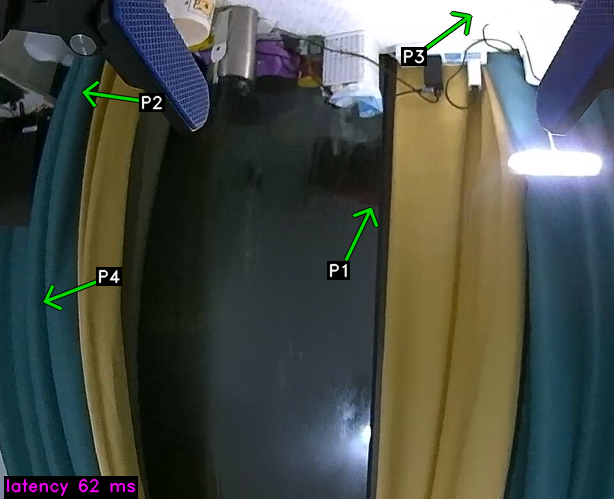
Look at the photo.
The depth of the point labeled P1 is 0.830m.
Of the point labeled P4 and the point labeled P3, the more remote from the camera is the point labeled P4.
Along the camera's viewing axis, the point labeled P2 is 0.885m out.
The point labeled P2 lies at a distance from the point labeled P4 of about 0.562m.
